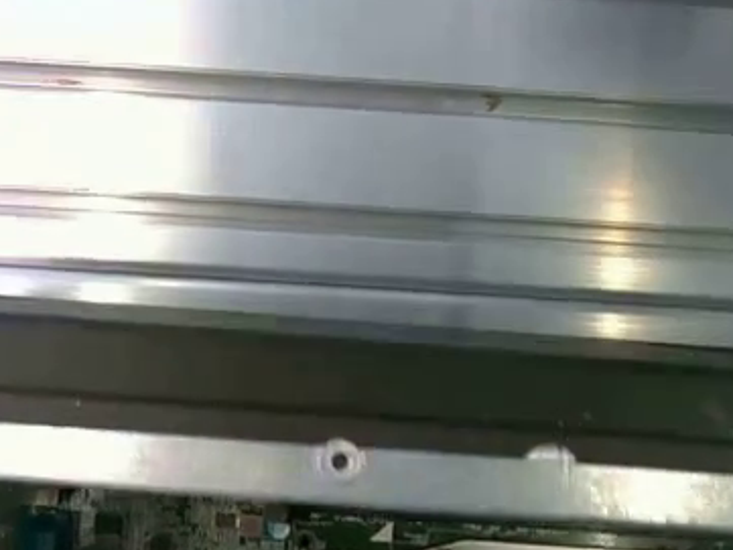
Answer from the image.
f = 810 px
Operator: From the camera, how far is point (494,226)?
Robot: approx. 27.3 cm
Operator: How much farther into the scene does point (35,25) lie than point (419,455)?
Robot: approx. 17.0 cm
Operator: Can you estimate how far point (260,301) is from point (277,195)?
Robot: approx. 3.5 cm
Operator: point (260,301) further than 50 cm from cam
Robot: no
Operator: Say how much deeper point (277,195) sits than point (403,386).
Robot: approx. 18.0 cm
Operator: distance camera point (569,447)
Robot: approx. 8.9 cm
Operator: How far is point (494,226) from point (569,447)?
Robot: approx. 18.9 cm
